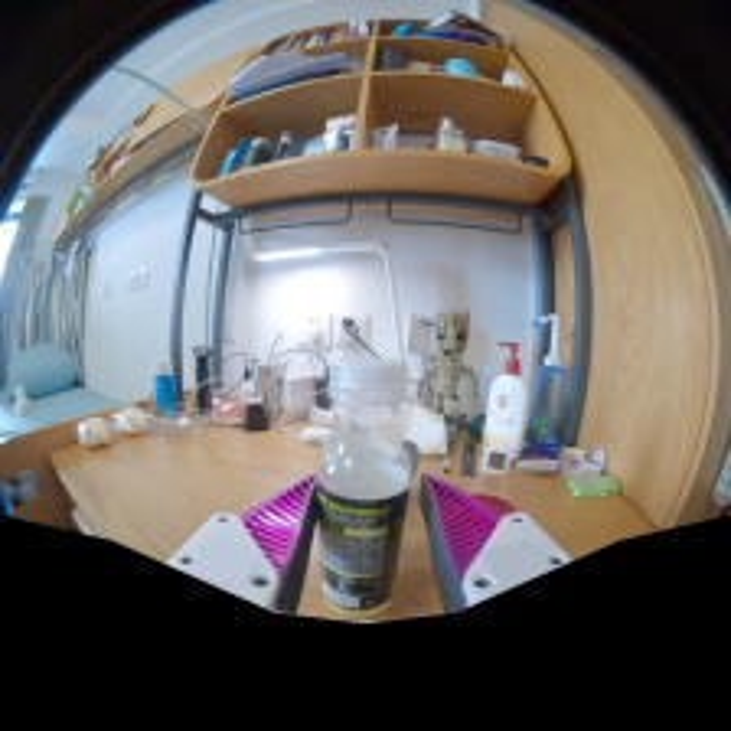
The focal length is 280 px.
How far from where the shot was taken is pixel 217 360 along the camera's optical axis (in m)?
0.740

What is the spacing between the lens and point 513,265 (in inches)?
24.69

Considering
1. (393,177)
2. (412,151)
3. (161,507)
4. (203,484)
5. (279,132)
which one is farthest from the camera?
(279,132)

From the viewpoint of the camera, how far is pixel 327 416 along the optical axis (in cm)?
59.0

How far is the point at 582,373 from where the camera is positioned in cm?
42.0

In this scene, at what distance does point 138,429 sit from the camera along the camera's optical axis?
39.1 cm

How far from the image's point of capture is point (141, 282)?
83.4 cm

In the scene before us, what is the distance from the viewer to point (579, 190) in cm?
37.1

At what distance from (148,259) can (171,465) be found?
94.9 cm

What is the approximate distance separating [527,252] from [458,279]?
0.212m

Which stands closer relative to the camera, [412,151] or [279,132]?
[412,151]

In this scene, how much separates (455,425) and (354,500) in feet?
1.642

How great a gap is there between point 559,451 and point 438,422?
0.750ft

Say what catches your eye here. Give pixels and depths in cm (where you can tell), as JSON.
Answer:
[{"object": "clear plastic bottle", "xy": [363, 497]}, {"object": "wooden desk", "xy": [164, 484], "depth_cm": 27.6}]

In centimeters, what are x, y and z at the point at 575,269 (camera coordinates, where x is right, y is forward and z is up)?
(40.4, 41.7, 18.3)

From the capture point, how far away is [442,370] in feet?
1.764

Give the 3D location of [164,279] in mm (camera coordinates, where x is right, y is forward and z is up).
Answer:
(-738, 807, 309)

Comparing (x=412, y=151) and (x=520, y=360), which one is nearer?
(x=412, y=151)
